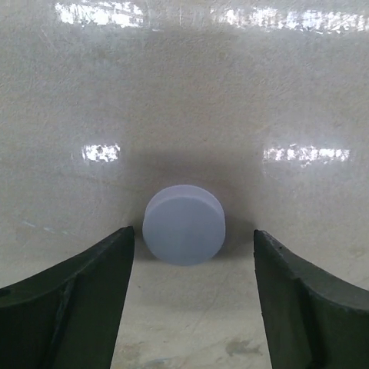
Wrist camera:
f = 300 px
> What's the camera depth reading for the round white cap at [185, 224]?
approx. 0.139 meters
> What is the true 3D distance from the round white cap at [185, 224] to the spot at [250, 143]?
approx. 0.048 meters
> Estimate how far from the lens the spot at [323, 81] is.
approx. 0.122 meters
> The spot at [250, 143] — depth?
approx. 0.134 meters
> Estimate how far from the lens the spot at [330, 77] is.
approx. 0.121 meters
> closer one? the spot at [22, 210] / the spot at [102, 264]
the spot at [102, 264]
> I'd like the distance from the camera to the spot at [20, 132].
approx. 0.137 meters
